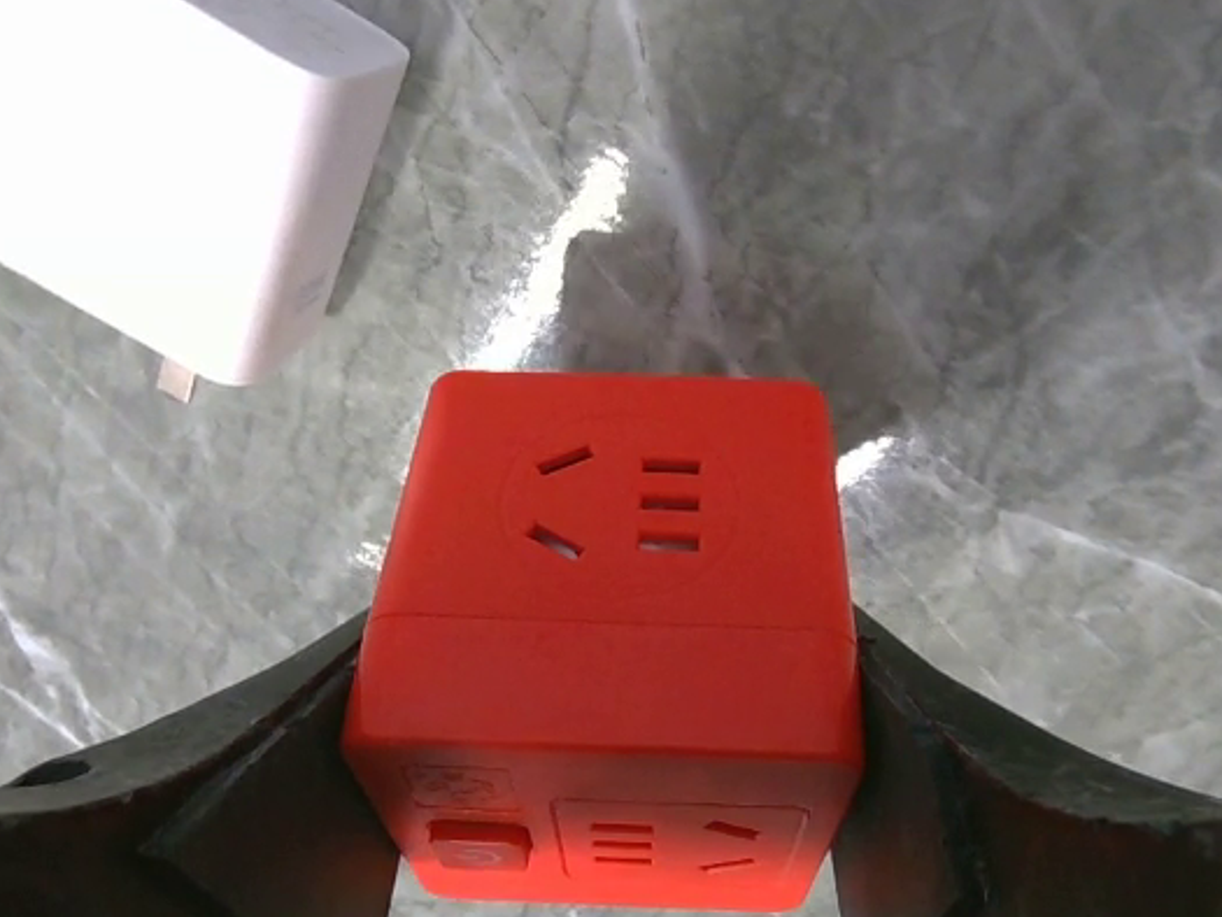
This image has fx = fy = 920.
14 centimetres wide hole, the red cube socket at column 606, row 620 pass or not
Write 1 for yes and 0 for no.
1
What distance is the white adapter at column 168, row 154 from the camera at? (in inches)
5.1 inches
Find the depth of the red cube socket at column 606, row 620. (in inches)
4.2 inches
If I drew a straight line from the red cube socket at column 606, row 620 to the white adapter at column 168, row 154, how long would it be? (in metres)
0.093 metres
